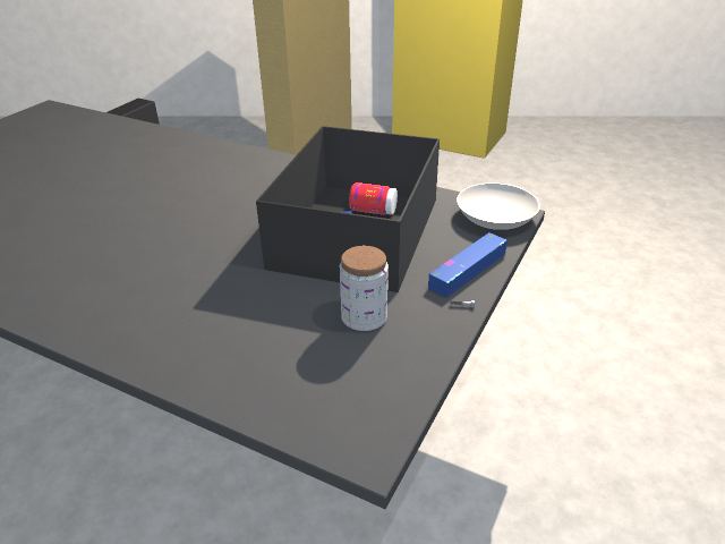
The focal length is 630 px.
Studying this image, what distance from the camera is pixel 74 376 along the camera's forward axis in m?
2.07

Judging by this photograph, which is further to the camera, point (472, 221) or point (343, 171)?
point (343, 171)

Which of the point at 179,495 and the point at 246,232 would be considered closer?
the point at 246,232

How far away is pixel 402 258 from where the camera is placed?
1.28 m

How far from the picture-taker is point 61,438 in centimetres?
186.0

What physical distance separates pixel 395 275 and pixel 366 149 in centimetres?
44.1

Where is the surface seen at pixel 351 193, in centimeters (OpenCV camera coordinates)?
(-2.6, -19.1, 151.7)

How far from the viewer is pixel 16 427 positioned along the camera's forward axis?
1.89m

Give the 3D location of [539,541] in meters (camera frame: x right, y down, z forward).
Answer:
(0.446, 0.677, 1.578)

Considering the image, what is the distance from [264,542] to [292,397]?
0.71 meters

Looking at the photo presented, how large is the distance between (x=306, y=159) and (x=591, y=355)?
1.24 m

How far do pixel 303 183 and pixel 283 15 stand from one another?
103.5 cm

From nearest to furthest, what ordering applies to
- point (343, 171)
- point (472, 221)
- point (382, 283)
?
1. point (382, 283)
2. point (472, 221)
3. point (343, 171)

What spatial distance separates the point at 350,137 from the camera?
1.57 m

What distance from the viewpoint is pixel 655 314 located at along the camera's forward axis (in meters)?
2.29

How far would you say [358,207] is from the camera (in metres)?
1.53

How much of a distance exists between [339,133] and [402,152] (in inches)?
6.58

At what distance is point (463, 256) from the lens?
133.1 centimetres

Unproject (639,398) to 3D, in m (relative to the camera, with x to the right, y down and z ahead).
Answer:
(0.867, 0.396, 1.963)

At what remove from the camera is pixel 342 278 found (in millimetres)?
1144

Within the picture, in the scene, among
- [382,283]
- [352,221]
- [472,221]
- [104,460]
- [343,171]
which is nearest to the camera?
[382,283]

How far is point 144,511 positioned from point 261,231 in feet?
2.88
